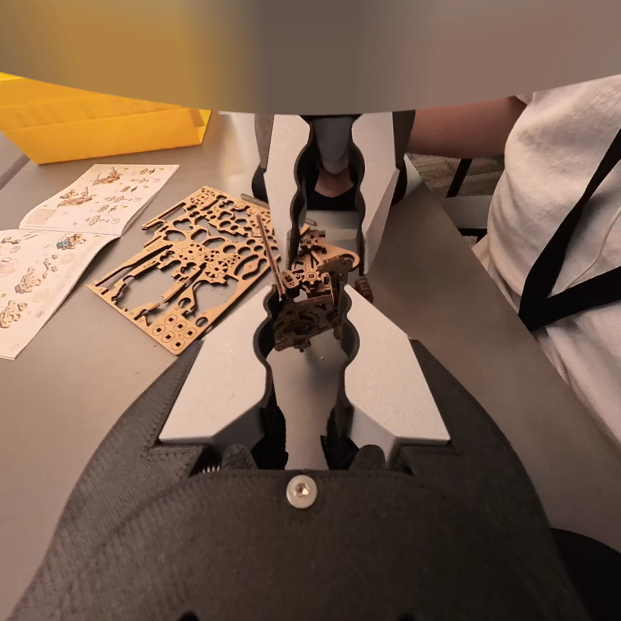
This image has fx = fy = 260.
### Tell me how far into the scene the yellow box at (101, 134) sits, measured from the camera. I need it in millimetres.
From where the picture was taken, the yellow box at (101, 134) is about 383 millimetres away.

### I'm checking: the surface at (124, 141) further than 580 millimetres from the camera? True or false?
false

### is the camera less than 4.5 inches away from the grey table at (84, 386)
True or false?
false

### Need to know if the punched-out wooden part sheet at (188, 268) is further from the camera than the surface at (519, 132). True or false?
true

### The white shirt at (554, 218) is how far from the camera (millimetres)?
Looking through the camera, the white shirt at (554, 218) is about 164 millimetres away.

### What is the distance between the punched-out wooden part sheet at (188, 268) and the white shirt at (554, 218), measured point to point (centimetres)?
Going straight from the punched-out wooden part sheet at (188, 268) to the white shirt at (554, 218) covers 29.2 centimetres.

